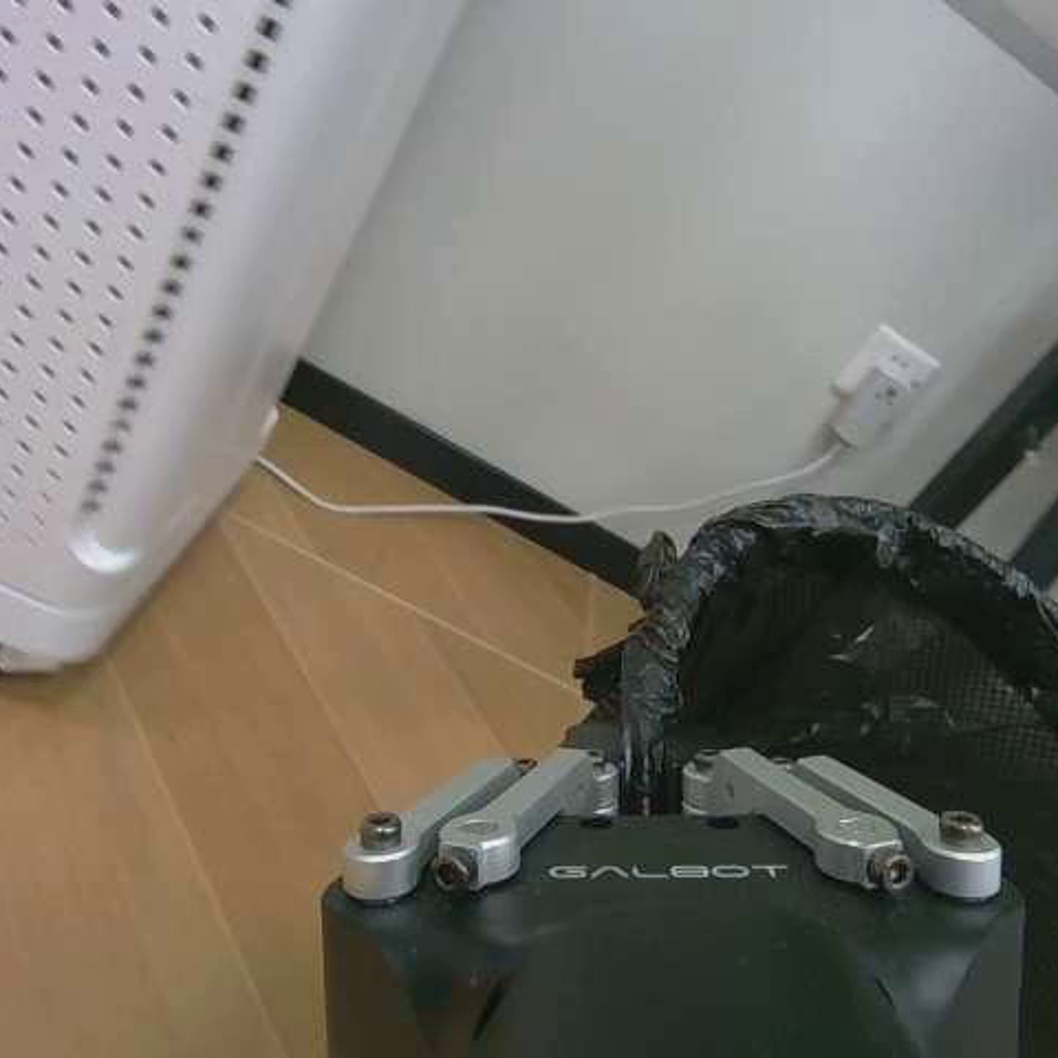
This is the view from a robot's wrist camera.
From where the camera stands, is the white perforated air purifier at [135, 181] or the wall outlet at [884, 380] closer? The nearer one is the white perforated air purifier.
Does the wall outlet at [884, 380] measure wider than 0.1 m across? No
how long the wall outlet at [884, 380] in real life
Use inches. Probably 4.7 in.
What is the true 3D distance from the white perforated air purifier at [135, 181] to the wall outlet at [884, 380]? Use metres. approx 0.750 m
